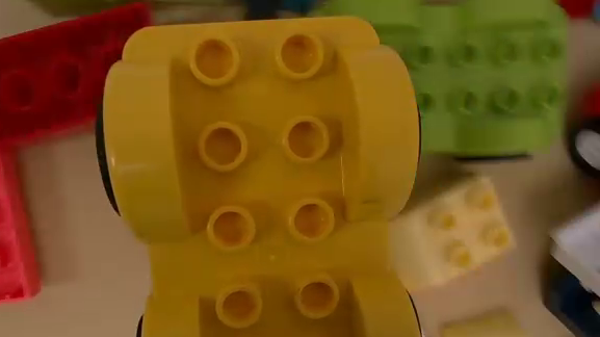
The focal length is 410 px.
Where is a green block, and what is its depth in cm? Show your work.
Location: (483, 55)
Edge pixels: (441, 4), (446, 152)
Apparent size = sqrt((446 - 441)^2 + (152 - 4)^2) = 148 px
Actual size ≈ 5.3 cm
Depth = focal length * actual size / apparent size = 410 * 5.3 / 148 = 14.7 cm
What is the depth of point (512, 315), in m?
0.185
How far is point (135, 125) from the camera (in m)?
0.067
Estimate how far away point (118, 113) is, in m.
0.067
